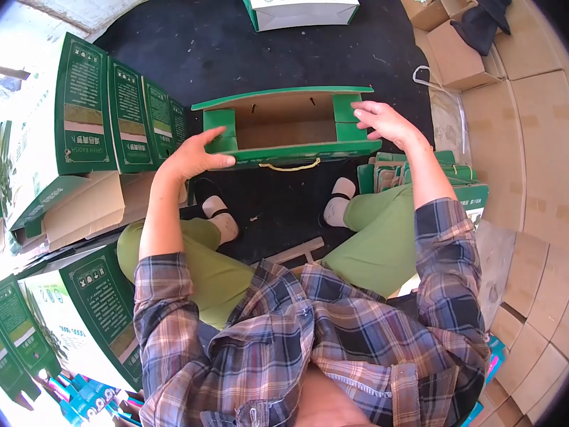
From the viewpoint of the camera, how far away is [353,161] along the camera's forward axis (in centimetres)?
65.6

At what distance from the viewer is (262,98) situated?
1.407 ft

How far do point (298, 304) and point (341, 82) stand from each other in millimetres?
692

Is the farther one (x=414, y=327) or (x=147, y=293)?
(x=147, y=293)

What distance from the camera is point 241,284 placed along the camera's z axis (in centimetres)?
42.7

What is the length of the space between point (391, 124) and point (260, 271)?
1.285 ft

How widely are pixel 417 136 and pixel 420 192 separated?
0.297 feet

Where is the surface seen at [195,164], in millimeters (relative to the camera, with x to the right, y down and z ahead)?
(-138, -76, 316)

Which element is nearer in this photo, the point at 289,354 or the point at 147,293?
the point at 289,354

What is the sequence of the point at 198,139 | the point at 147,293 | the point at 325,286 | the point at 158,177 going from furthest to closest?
1. the point at 325,286
2. the point at 198,139
3. the point at 158,177
4. the point at 147,293

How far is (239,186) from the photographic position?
71.4cm

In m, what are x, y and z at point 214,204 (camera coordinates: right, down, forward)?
(-0.217, -0.029, 0.657)

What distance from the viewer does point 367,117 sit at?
13.52 inches

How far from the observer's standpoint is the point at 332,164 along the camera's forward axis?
2.227 ft

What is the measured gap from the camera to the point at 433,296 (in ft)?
0.712

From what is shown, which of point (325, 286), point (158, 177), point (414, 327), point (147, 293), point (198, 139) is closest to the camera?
point (414, 327)

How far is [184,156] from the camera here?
30.5 cm

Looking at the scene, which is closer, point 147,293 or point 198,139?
point 147,293

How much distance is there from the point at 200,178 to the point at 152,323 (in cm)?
54.8

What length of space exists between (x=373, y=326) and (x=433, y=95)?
35.50 inches

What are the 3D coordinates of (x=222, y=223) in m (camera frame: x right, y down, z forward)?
(-0.175, 0.028, 0.596)

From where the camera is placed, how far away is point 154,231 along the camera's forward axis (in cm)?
27.8

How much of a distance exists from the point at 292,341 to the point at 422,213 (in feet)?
0.866
